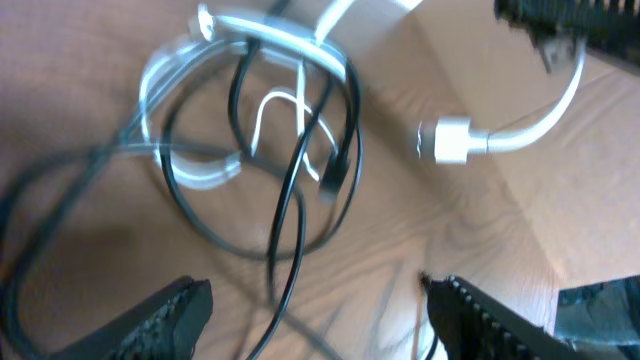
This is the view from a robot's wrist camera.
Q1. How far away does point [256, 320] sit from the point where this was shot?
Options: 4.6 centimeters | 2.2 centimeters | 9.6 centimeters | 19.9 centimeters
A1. 19.9 centimeters

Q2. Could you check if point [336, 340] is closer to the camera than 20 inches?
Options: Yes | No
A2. Yes

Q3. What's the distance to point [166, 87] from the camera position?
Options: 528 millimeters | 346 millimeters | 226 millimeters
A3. 226 millimeters

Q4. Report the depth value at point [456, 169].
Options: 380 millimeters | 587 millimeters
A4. 587 millimeters

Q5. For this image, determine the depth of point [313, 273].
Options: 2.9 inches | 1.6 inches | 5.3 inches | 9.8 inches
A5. 9.8 inches

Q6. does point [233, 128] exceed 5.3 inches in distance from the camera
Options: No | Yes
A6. Yes

